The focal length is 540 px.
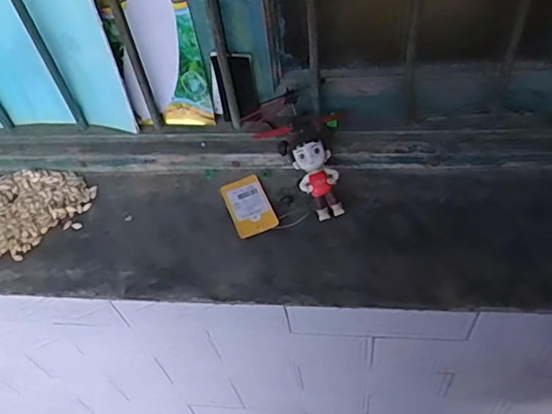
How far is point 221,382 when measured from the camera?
779mm

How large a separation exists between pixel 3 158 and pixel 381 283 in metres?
0.499

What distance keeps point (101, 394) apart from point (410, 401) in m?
0.480

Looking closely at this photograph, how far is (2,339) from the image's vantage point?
703 mm

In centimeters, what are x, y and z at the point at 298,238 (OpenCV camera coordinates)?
(2.5, 3.5, 59.5)

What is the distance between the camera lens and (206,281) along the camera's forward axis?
0.578 meters

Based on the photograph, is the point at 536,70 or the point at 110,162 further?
the point at 110,162

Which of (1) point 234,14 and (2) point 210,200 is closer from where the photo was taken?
(1) point 234,14

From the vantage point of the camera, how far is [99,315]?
0.614 meters

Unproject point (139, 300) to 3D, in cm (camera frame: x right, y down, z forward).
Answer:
(-14.7, 10.0, 57.8)

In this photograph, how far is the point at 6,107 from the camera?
26.64 inches

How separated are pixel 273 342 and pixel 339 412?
10.12 inches

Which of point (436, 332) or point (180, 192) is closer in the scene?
point (436, 332)

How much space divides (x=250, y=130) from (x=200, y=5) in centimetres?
15.8

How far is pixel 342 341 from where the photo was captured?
62.3cm

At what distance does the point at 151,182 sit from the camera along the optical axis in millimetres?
665

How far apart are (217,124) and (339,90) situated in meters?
0.152

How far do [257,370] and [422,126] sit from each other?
0.380m

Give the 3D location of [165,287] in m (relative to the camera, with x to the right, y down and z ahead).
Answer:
(-0.119, 0.086, 0.578)

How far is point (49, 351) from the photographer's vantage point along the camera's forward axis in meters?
0.731

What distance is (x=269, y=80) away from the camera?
24.24 inches
